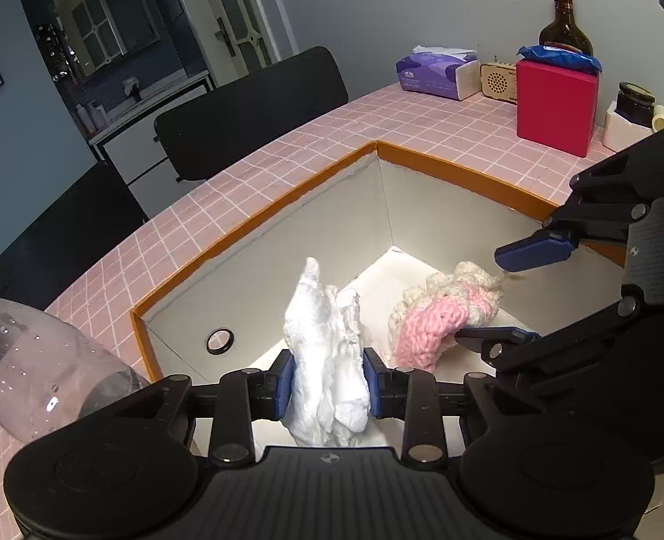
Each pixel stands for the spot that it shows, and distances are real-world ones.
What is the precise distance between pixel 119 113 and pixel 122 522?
238.7cm

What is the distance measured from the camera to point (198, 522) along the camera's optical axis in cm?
3.9

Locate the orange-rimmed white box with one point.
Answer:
(439, 163)

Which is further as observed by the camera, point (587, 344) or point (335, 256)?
point (335, 256)

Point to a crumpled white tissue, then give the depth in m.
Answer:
(325, 359), 0.126 m

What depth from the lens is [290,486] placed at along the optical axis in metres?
0.05

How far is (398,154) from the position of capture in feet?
0.77

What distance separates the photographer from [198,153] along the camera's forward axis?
0.59m

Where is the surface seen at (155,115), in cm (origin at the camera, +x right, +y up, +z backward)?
(-95.8, 85.0, -148.7)

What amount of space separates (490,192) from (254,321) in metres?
0.19

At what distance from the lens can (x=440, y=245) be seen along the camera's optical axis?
25.7 centimetres

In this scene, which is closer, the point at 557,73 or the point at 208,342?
the point at 208,342

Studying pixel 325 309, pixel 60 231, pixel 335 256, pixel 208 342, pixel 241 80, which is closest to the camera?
pixel 325 309

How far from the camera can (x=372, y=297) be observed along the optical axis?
27.2 centimetres

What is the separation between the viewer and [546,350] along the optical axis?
3.86 inches

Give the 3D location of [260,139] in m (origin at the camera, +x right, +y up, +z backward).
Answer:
(-0.143, 0.261, -0.617)

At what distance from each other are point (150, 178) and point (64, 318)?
1.52 m

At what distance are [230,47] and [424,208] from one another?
1.74 meters

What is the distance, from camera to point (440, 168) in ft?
0.70
